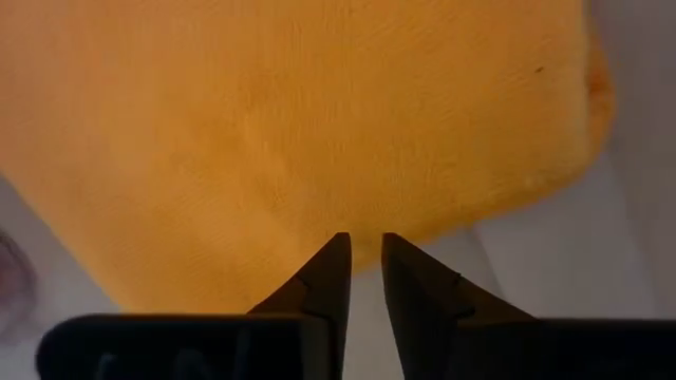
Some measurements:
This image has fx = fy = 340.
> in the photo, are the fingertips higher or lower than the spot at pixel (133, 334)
higher
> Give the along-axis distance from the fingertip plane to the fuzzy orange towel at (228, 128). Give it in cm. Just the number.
1.6
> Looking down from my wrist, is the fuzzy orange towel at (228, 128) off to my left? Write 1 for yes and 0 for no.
1
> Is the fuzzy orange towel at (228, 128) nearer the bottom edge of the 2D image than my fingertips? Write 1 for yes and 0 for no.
0
